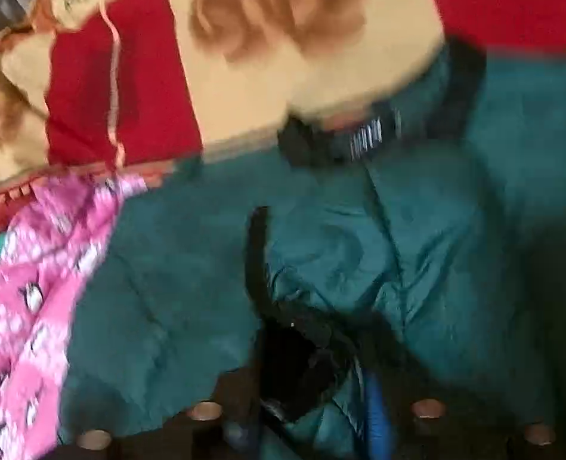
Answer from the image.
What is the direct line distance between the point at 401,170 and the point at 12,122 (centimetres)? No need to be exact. 56
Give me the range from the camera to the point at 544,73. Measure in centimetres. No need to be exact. 17
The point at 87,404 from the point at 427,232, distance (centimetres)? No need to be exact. 22
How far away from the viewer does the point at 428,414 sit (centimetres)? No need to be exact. 7
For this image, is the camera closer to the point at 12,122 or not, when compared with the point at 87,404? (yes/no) No.
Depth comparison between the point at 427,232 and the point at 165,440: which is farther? point at 427,232
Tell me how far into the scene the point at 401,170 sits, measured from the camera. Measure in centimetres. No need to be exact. 16
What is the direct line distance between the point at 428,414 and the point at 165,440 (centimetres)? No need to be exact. 6
